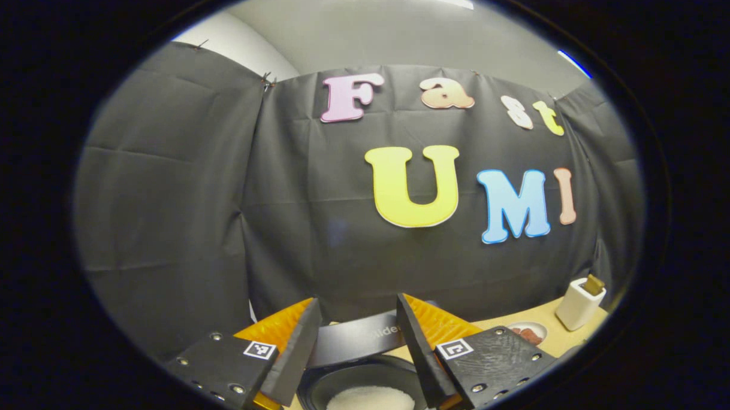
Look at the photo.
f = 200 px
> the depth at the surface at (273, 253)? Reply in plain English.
Looks like 71 cm.
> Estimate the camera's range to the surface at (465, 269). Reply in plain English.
Close to 58 cm.
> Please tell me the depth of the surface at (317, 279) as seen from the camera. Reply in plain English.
Around 66 cm.
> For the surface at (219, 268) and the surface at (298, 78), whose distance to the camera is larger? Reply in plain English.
The more distant is the surface at (298, 78).
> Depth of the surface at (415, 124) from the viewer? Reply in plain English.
It's roughly 68 cm from the lens.
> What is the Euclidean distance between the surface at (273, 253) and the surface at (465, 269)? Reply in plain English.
Straight line: 75 cm.
